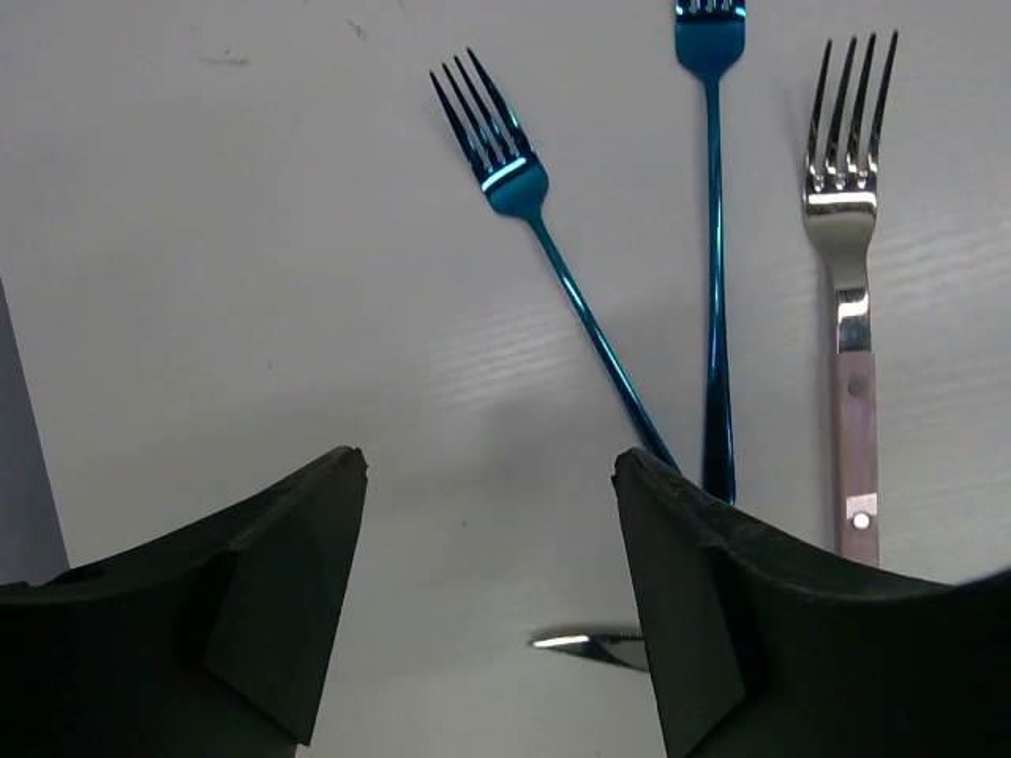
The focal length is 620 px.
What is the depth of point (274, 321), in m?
0.247
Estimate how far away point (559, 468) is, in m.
0.232
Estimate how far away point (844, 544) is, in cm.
21.4
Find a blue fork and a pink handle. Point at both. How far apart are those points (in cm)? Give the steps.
Blue fork: at (507, 166), depth ≈ 22.5 cm
Pink handle: at (855, 401), depth ≈ 20.9 cm
Difference across the image ≈ 14.6 cm
Depth difference = 22.5 - 20.9 = 1.6 cm
Distance = √(difference across the image² + depth difference²) = √(14.6² + 1.6²) = 14.7 cm
